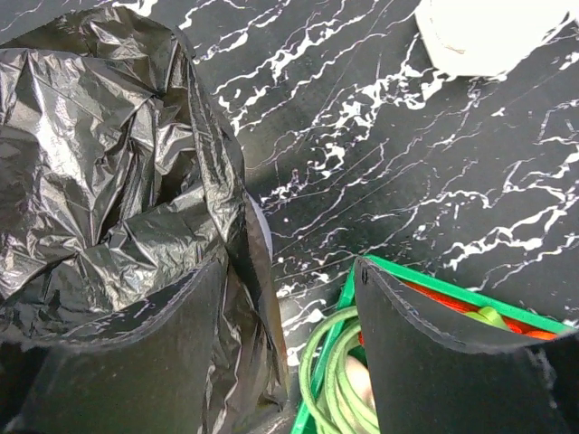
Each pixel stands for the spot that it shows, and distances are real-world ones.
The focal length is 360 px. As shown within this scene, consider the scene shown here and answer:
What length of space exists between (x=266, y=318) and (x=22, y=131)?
13.0cm

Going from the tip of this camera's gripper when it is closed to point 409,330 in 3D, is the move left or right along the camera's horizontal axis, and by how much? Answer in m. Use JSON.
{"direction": "right", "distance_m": 0.028}

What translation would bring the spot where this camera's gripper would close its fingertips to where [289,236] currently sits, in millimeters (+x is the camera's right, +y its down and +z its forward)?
(-2, 0, 283)

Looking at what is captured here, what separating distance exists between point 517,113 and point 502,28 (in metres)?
0.125

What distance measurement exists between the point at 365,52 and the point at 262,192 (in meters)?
0.208

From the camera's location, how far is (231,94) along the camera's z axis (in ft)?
1.427

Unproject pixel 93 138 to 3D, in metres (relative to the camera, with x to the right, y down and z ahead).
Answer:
(-0.083, -0.034, 0.145)

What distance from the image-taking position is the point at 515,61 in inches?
14.97

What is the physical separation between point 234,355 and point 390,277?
85 mm

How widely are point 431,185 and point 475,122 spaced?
0.298 ft

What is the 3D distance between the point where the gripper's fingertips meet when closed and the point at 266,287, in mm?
21

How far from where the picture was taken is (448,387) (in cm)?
6.1

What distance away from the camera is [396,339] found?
0.089m

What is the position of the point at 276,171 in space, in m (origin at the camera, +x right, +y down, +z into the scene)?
(-0.020, -0.060, 0.433)

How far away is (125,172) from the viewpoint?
154 millimetres

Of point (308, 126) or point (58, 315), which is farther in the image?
point (308, 126)

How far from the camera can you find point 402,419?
87 millimetres

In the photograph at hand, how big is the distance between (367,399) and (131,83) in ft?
1.173

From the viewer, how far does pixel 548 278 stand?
0.415 m

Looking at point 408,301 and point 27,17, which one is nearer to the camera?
point 408,301

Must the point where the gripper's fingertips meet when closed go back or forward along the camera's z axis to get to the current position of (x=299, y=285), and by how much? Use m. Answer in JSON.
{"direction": "forward", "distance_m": 0.284}

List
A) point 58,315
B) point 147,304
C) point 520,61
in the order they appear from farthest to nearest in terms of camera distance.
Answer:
1. point 520,61
2. point 58,315
3. point 147,304

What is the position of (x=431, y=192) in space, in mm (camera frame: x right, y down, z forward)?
(166, -34, 422)

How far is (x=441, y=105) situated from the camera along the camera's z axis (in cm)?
42.0

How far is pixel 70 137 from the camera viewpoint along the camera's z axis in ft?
0.474

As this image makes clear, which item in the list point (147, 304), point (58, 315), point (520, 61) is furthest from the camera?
point (520, 61)

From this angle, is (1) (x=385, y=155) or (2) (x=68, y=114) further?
(1) (x=385, y=155)
